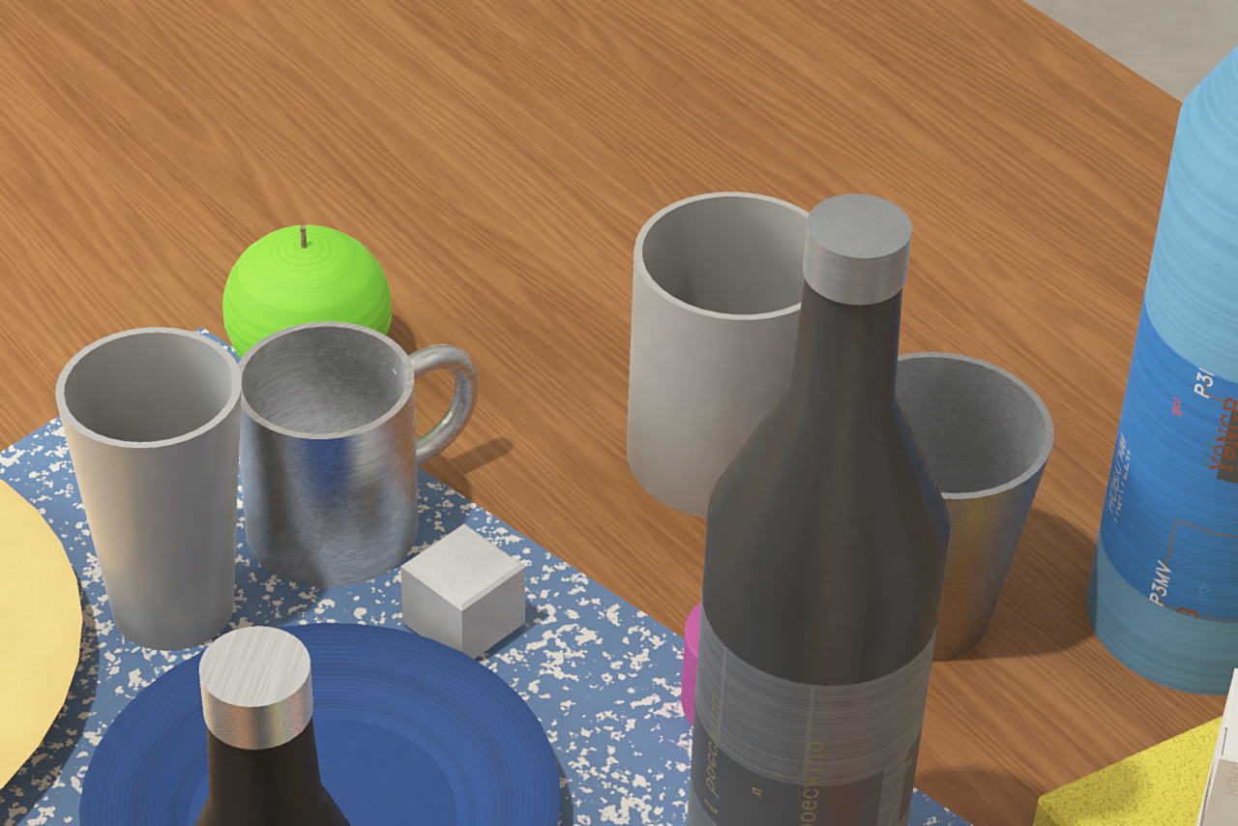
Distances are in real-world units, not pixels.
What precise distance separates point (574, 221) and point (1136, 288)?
0.257 meters

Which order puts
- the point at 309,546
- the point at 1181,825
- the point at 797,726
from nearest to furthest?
the point at 797,726, the point at 1181,825, the point at 309,546

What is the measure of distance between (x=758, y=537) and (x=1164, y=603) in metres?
0.265

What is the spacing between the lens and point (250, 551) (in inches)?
44.40

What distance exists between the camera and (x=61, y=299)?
1.244 metres

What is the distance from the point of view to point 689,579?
112.3 cm

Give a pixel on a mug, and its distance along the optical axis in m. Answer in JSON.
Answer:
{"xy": [347, 478], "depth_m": 1.077}

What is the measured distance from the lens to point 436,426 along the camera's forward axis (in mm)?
1148

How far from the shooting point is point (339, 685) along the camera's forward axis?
1062 millimetres

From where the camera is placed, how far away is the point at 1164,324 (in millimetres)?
996

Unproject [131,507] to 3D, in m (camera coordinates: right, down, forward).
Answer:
(-0.178, 0.034, 1.026)

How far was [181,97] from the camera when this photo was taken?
1361mm

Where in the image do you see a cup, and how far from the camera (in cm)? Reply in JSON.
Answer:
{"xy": [159, 486], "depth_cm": 101.8}

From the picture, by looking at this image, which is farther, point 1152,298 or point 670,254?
point 670,254

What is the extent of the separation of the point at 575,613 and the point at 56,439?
23.8 centimetres

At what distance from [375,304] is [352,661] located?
0.176 meters

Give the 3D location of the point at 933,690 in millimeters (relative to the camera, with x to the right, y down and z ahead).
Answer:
(121, 106, 1082)

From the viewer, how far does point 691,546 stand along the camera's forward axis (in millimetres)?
1137

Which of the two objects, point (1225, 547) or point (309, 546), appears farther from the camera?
point (309, 546)
